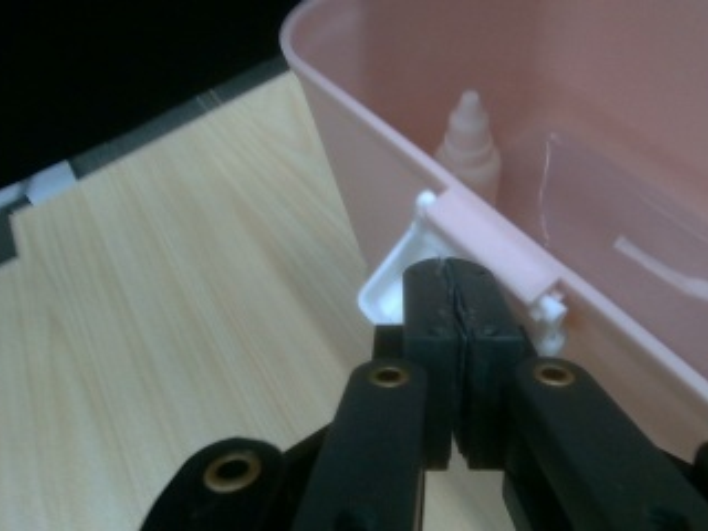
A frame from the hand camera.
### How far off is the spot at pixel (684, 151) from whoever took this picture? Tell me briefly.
About 214 millimetres.

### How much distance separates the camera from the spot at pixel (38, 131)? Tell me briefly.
Close to 499 millimetres.

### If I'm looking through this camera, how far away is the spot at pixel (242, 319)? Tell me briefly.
251 millimetres.

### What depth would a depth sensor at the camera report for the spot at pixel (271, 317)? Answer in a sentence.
The camera is 248 millimetres from the spot at pixel (271, 317).

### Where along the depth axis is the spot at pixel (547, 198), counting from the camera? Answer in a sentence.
It's roughly 249 millimetres from the lens.

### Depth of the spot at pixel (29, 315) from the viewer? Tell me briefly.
281 millimetres.

